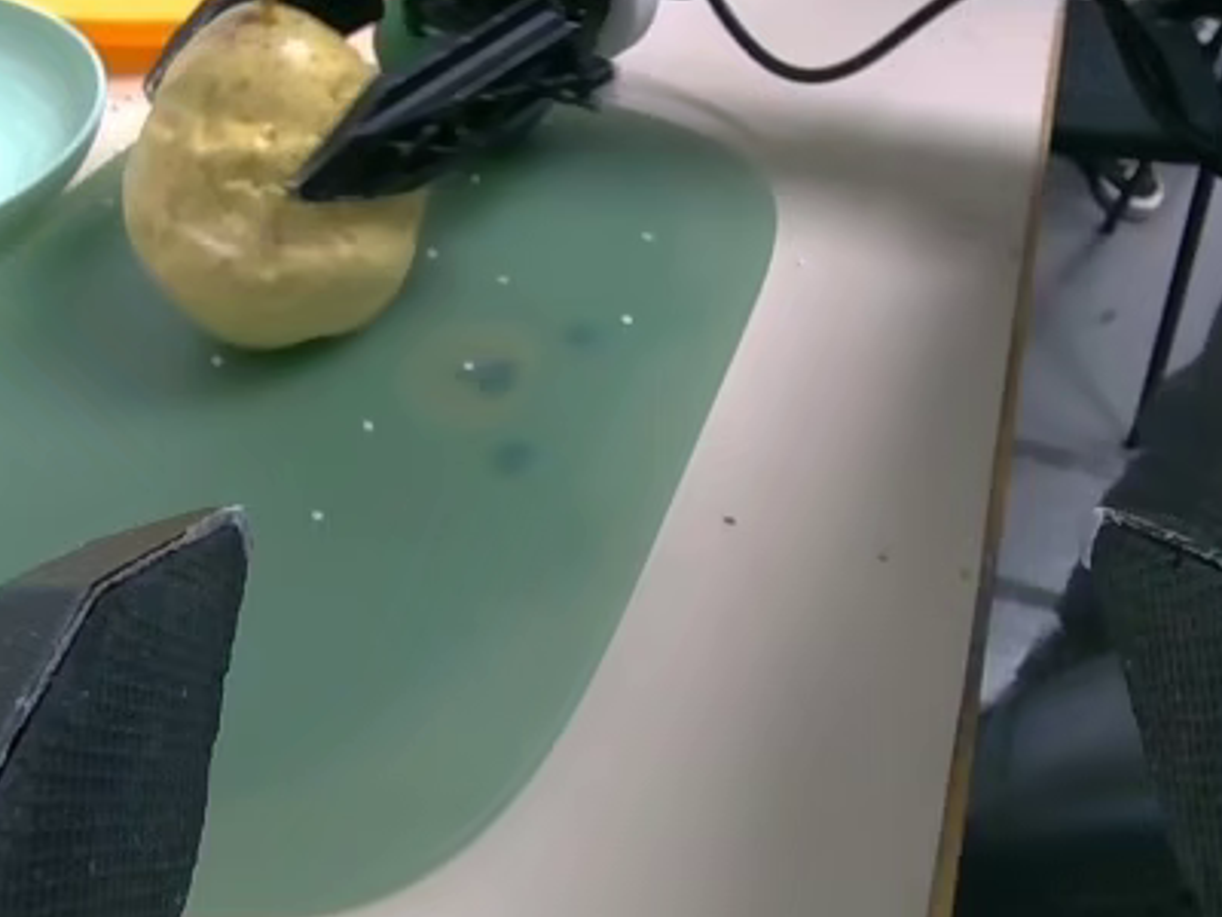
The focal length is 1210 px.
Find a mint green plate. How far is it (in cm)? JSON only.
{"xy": [453, 478], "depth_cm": 28.2}
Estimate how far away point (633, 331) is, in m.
0.33
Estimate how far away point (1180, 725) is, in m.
0.09
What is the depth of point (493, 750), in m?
0.23
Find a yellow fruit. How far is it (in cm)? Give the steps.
Pixel: (270, 270)
Endpoints: (200, 33), (325, 335)
Size in pixels = √((325 - 200)² + (335 - 33)²) = 327 px
Actual size ≈ 7.6 cm
Distance = focal length · actual size / size in pixels = 1210 · 7.6 / 327 = 28.1 cm
